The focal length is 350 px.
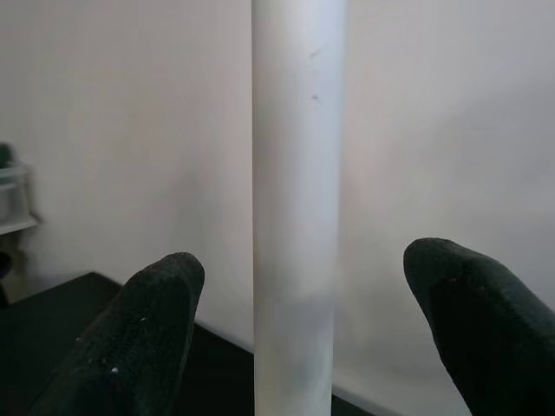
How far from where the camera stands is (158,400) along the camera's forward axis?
0.067 m

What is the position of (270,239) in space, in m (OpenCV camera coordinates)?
(-0.003, 0.009, 0.096)

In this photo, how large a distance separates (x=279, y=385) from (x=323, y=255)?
0.132ft

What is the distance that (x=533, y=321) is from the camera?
60mm

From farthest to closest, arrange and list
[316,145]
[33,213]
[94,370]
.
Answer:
[33,213], [316,145], [94,370]

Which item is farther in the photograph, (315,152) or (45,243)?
(45,243)

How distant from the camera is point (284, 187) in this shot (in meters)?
0.094

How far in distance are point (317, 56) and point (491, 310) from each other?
0.069 m

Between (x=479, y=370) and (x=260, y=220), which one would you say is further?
(x=260, y=220)

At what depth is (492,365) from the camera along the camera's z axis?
0.215ft

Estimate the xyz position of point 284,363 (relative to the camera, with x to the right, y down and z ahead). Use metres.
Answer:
(0.001, 0.044, 0.100)

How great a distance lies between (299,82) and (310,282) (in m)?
0.053

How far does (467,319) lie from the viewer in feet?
0.237

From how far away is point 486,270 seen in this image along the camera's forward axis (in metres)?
0.072

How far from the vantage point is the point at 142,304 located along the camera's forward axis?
0.069 m

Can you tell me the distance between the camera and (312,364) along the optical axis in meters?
0.100

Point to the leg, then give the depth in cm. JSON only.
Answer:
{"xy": [299, 217], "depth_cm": 9.4}

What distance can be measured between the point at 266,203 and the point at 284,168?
0.035 feet
